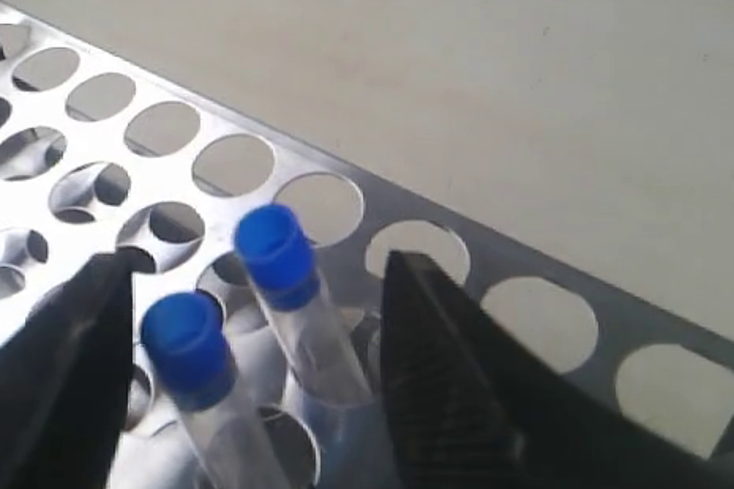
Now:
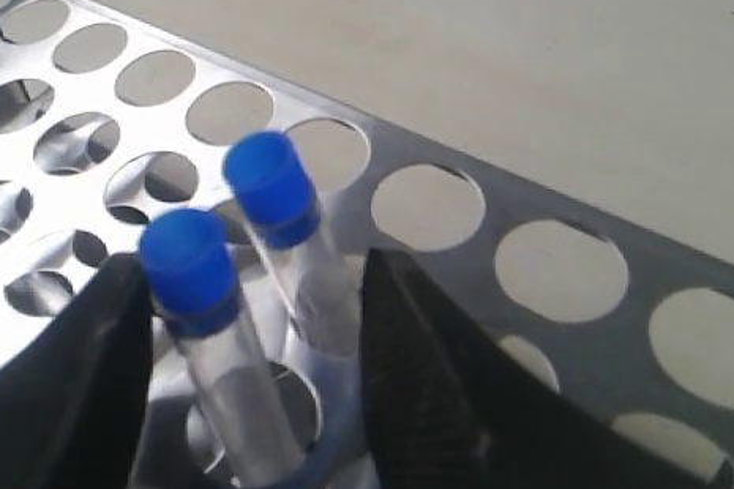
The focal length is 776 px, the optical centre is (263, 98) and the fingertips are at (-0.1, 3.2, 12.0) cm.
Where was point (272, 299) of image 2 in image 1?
[270, 348]
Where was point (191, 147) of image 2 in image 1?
[198, 199]
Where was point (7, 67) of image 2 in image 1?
[21, 114]
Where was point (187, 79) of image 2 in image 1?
[192, 130]
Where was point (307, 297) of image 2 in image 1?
[306, 348]
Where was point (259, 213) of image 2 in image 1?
[264, 281]
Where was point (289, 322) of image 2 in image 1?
[289, 370]
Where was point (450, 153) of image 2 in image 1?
[439, 211]
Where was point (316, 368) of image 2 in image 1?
[314, 415]
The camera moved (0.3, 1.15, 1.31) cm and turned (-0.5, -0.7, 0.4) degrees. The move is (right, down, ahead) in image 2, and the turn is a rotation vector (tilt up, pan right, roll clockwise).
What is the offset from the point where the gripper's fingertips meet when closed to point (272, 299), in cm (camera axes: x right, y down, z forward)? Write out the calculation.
In image 1: (270, 348)
Lens distortion: small
Without the rotation = (270, 348) rotated by (0.5, 0.7, -0.4) degrees = (281, 341)
Parallax in y = 341 - 299 = 42 px
Pixels from centre = 341 - 98 = 243 px
Depth = (focal length × move down - pixels from centre × move ahead) / parallax = (776 × 1.15 - 243 × 1.31) / 42 = (892.4 - 318.33) / 42 = 574.07 / 42 = 13.7 cm
Right of the camera = (x - centre x) × depth / focal length = (272 - 263) × 13.7 / 776 = 0.2 cm
Down from the camera = (y - centre y) × depth / focal length = (299 - 98) × 13.7 / 776 = 3.5 cm
From the fingertips = (right, down, depth) - fingertips = (0.2, 3.5, 13.7) - (-0.1, 3.2, 12.0) = (0.3, 0.3, 1.7) cm
If I closed now, would that point be between the fingertips? maybe
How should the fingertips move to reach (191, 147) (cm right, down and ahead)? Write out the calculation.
In image 1: (198, 199)
Lens distortion: small
Without the rotation = (198, 199) rotated by (0.5, 0.7, -0.4) degrees = (208, 192)
Parallax in y = 192 - 147 = 45 px
Pixels from centre = 192 - 98 = 94 px
Depth = (focal length × move down - pixels from centre × move ahead) / parallax = (776 × 1.15 - 94 × 1.31) / 45 = (892.4 - 123.14) / 45 = 769.26 / 45 = 17.1 cm
Right of the camera = (x - centre x) × depth / focal length = (191 - 263) × 17.1 / 776 = -1.6 cm
Down from the camera = (y - centre y) × depth / focal length = (147 - 98) × 17.1 / 776 = 1.1 cm
From the fingertips = (right, down, depth) - fingertips = (-1.6, 1.1, 17.1) - (-0.1, 3.2, 12.0) = (-1.5, -2.1, 5.1) cm
If I closed now, would that point be between the fingertips? no
